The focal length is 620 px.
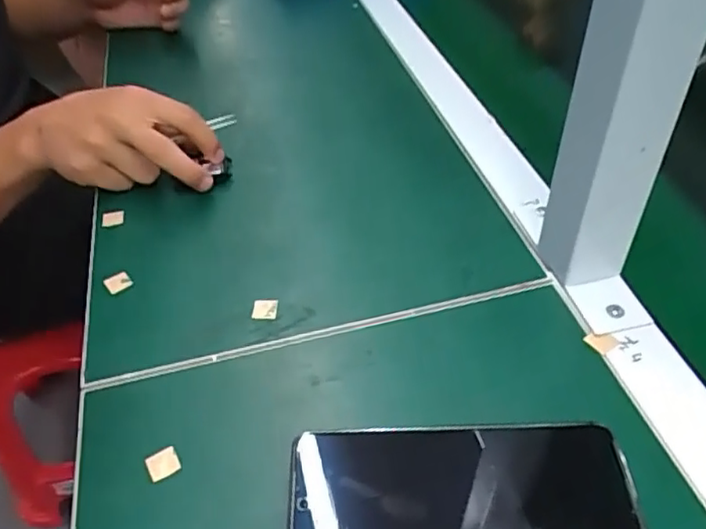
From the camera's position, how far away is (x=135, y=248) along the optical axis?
0.458 m

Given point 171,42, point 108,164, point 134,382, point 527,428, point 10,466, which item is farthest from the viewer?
point 10,466

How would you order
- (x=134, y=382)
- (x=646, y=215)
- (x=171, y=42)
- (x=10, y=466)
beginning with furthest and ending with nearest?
(x=10, y=466) → (x=171, y=42) → (x=646, y=215) → (x=134, y=382)

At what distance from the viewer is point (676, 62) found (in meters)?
0.296

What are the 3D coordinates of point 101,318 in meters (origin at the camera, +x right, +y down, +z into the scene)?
(-0.169, 0.036, 0.417)

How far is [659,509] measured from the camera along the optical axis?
11.65 inches

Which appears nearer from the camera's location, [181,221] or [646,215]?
[181,221]

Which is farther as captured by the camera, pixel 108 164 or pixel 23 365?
pixel 23 365

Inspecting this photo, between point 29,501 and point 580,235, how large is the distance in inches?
40.05

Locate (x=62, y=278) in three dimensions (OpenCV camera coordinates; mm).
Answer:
(-287, 14, 614)

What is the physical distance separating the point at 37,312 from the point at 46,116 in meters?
0.267

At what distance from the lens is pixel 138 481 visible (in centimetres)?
32.5

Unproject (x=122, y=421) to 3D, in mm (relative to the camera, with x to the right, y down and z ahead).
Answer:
(-131, 89, 354)

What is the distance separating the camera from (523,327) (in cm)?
38.7

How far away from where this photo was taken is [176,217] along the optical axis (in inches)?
19.14

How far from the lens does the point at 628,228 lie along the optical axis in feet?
1.229

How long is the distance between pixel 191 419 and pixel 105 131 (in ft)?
0.771

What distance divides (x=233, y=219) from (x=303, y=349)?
0.488ft

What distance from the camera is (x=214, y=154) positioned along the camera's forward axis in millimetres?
497

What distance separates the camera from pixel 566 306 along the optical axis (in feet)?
1.278

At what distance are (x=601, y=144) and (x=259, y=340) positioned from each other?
224 mm

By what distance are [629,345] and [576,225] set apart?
7.7cm

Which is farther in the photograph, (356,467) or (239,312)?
(239,312)
